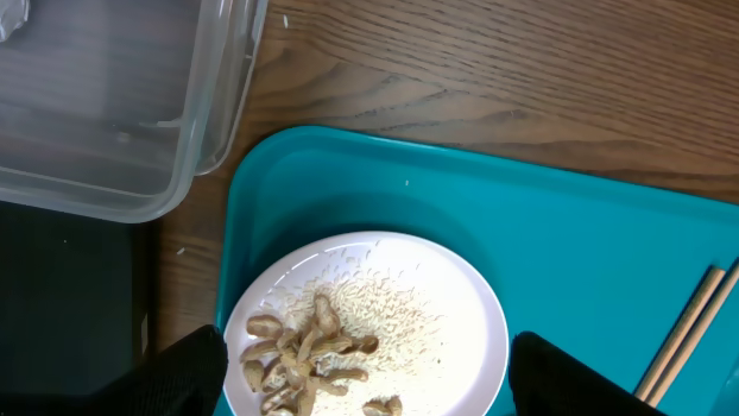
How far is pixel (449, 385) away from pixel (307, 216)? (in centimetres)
approximately 16.1 centimetres
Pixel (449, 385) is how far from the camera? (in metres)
approximately 0.277 metres
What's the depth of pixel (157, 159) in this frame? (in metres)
approximately 0.221 metres
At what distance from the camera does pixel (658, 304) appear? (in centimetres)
approximately 28.2 centimetres
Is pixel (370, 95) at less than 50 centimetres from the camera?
yep
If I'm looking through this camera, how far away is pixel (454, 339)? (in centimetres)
approximately 26.5 centimetres
